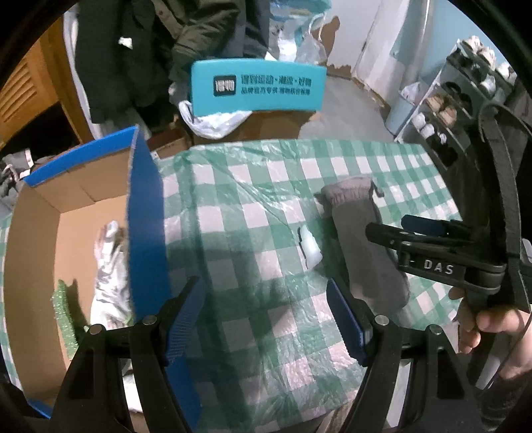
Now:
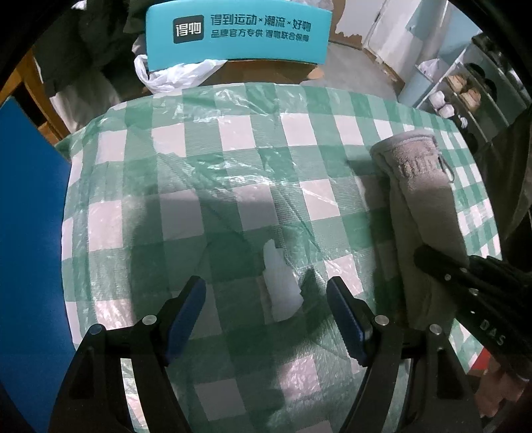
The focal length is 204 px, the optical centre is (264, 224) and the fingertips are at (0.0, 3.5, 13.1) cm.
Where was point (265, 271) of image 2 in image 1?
[301, 241]
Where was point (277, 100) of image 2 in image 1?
[297, 150]
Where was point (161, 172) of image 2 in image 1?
[240, 192]
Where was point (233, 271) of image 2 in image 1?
[285, 243]
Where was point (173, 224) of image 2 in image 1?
[251, 219]
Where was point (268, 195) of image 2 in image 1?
[298, 205]
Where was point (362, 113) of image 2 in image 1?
[347, 153]
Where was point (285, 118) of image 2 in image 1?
[303, 161]
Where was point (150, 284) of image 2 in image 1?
[243, 250]
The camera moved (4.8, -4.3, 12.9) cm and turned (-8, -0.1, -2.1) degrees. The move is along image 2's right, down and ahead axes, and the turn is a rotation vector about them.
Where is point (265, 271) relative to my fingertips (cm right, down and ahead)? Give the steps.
In image 1: (301, 241)
Lens distortion: small
With the camera's turn undone = (301, 241) rotated by (8, 0.1, 2.1) degrees = (301, 214)
Disparity in y = 214 - 271 = -57 px
Pixels from centre = 214 - 224 = -10 px
Depth = (focal length · move down - pixels from centre · move ahead) / disparity = (204 · (-4.3) - (-10) · 12.9) / (-57) = (-877.2 - (-129)) / (-57) = -748.2 / (-57) = 13.1 cm
Right of the camera = (x - centre x) · depth / focal length = (265 - 264) · 13.1 / 204 = 0.1 cm
Down from the camera = (y - centre y) · depth / focal length = (271 - 224) · 13.1 / 204 = 3.0 cm
Offset = (right, down, depth) - fingertips = (0.1, 3.0, 13.1) - (0.0, 3.5, 13.1) = (0.1, -0.5, 0.0) cm
Between the fingers? yes
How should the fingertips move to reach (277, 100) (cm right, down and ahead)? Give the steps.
In image 1: (297, 150)
Lens distortion: too large to triangulate
Estimated depth ≈ 16.8 cm
Right of the camera ≈ 1.2 cm
Down from the camera ≈ -11.8 cm
Offset = (right, down, depth) - fingertips = (1.2, -11.8, 16.8) - (0.0, 3.5, 13.1) = (1.2, -15.3, 3.7) cm
Between the fingers? no
